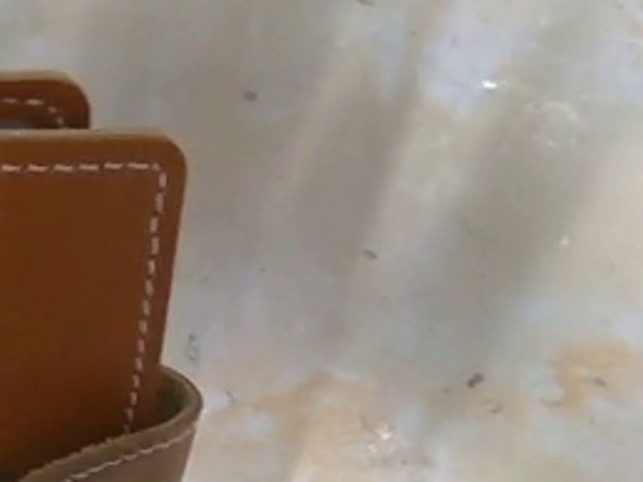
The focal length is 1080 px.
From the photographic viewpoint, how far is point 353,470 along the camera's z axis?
0.203 m

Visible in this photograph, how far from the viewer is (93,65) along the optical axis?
20.9 centimetres

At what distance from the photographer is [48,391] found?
135mm

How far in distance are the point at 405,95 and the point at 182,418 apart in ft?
0.242

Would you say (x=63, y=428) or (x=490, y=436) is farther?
(x=490, y=436)

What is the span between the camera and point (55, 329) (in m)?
0.131

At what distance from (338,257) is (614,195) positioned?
4.7cm

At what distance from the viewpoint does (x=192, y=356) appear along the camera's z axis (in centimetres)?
21.1

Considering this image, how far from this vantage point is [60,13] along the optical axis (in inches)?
8.26

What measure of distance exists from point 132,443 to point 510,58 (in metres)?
0.091

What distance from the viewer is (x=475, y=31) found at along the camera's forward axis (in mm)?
188

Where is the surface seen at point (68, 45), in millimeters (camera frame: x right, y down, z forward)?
(-50, -38, 210)

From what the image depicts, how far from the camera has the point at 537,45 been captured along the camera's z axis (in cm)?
18.5

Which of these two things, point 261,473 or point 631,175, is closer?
point 631,175

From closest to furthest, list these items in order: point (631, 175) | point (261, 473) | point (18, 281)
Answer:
point (18, 281) < point (631, 175) < point (261, 473)

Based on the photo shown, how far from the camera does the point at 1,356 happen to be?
0.130 m

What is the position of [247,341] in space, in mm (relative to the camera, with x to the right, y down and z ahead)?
(-15, 19, 207)

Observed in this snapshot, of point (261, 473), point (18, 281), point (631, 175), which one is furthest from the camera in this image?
point (261, 473)

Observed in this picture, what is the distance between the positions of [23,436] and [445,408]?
86 millimetres

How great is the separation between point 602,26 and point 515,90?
1.6 cm

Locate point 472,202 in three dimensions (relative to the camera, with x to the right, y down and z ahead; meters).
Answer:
(0.024, -0.006, 0.191)

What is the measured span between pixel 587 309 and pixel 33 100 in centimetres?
10.1

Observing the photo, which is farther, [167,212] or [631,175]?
[631,175]
